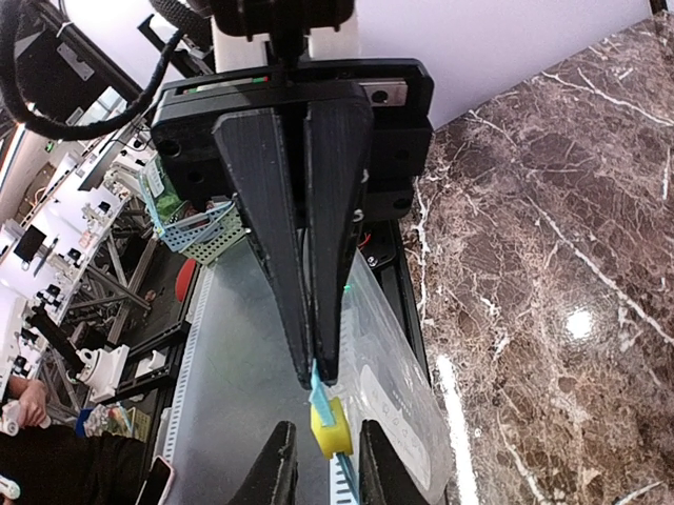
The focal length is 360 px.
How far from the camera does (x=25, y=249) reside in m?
2.480

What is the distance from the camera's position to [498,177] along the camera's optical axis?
17.69 inches

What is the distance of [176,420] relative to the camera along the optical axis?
0.572 m

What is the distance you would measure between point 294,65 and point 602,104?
1.685 feet

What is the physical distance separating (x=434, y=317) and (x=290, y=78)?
0.335 meters

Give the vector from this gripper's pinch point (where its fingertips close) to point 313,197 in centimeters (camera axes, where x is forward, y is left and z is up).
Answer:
(0.0, 0.4, 6.7)

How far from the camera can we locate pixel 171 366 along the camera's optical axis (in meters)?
0.654

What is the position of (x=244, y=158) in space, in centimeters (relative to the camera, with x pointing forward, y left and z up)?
(9.5, 2.3, 2.6)

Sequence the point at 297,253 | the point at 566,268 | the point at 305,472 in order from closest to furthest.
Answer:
the point at 297,253 → the point at 566,268 → the point at 305,472

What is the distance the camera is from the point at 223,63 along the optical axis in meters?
0.117

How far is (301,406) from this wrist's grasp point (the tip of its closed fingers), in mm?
362

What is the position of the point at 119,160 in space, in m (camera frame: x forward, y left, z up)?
(1.023, 0.680, 0.304)

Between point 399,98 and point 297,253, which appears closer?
point 297,253

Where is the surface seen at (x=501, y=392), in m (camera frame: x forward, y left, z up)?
(0.290, -0.161, -0.129)

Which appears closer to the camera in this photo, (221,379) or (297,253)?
(297,253)

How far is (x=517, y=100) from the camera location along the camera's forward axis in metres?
0.514

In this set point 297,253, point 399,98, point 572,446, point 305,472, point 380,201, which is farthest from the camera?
point 305,472

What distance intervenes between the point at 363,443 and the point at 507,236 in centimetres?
37.5

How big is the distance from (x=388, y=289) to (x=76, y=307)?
330.6cm

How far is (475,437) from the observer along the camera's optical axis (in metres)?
0.280

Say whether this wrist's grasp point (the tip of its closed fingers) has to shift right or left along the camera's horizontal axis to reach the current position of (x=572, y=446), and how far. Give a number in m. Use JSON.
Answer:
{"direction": "right", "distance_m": 0.200}

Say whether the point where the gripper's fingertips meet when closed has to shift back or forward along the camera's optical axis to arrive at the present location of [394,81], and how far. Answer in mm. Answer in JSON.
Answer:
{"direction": "forward", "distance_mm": 22}

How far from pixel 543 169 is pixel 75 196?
4041 millimetres

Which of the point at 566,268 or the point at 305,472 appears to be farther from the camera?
the point at 305,472

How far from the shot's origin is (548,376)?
0.883 feet

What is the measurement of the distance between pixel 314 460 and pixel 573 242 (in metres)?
0.374

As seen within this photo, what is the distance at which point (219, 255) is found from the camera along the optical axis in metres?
0.856
